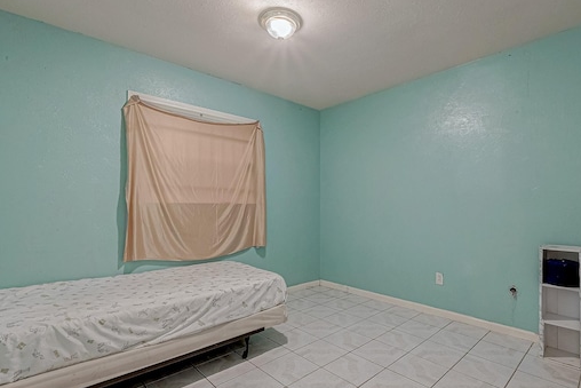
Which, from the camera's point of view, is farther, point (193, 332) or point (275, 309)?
point (275, 309)

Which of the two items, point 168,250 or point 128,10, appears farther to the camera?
point 168,250

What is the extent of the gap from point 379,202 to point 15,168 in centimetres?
338

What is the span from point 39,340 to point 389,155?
11.0 feet

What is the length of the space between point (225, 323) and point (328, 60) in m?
2.52

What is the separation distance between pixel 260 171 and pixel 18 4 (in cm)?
230

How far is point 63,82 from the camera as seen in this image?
8.19 feet

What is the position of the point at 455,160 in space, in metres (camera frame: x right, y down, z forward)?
(1.70, -0.33, 2.86)

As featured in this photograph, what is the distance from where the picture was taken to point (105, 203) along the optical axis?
2.63 metres

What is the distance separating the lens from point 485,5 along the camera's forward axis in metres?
2.00

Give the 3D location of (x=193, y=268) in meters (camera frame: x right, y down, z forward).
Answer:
(-0.92, 0.72, 2.86)

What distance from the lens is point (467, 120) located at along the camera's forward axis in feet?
9.12

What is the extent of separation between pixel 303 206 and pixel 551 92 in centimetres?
287

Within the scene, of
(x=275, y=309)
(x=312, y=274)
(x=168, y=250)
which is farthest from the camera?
(x=312, y=274)

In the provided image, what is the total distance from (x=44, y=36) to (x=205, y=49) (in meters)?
1.18

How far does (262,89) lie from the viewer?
3.66 meters

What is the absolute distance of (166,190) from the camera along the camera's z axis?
2.87 metres

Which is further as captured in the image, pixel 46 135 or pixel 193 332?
pixel 46 135

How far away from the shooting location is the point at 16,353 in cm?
146

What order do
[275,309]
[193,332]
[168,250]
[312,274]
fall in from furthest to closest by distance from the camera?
1. [312,274]
2. [168,250]
3. [275,309]
4. [193,332]

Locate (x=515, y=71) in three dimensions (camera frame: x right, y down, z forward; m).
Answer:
(2.02, -1.09, 2.49)

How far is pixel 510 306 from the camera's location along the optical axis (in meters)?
2.45

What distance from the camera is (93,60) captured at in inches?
104
